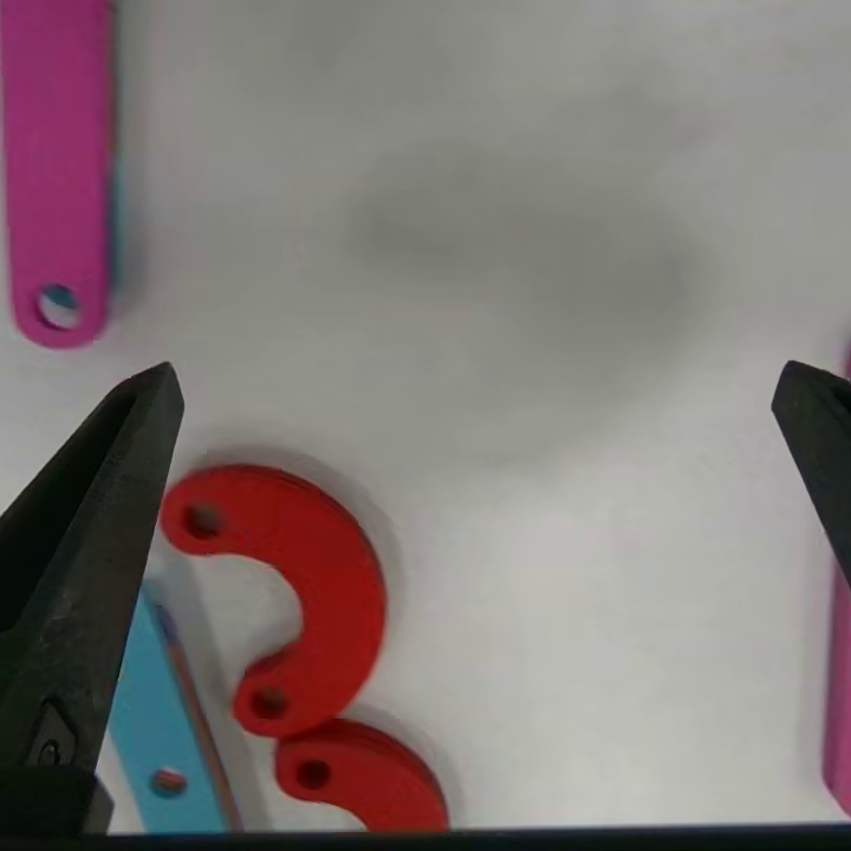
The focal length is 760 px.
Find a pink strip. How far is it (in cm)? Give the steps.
Pixel: (37, 69)
Edges: (5, 173), (108, 173)
Apparent span = 108 - 5 = 103 px
Physical span: about 2.0 cm
Depth = focal length * physical span / apparent span = 760 * 2.0 / 103 = 14.8 cm
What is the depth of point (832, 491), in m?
0.10
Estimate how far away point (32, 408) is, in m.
0.18
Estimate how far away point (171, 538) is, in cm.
17.5
